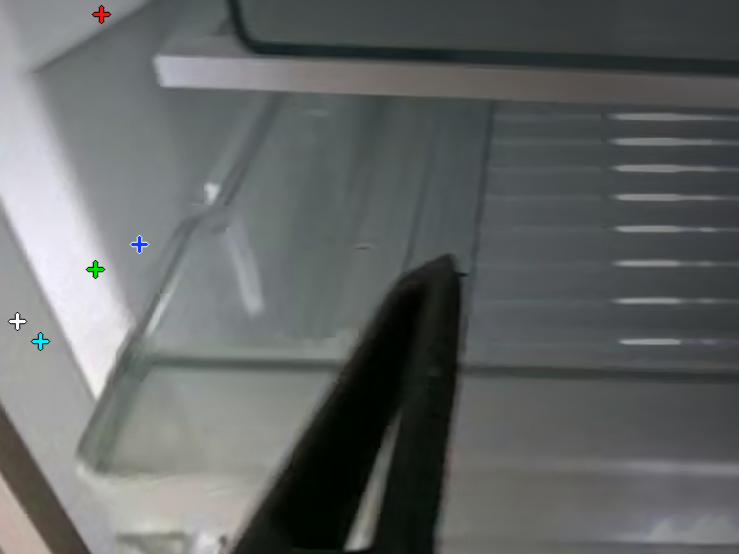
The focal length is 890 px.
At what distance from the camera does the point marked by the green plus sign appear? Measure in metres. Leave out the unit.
0.257
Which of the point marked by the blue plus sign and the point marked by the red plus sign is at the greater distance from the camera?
point marked by the blue plus sign
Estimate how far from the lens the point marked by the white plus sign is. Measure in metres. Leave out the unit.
0.265
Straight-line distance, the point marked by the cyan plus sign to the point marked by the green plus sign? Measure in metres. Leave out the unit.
0.029
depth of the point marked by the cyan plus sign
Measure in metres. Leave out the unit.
0.269
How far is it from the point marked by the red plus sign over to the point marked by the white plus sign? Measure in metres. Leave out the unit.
0.089
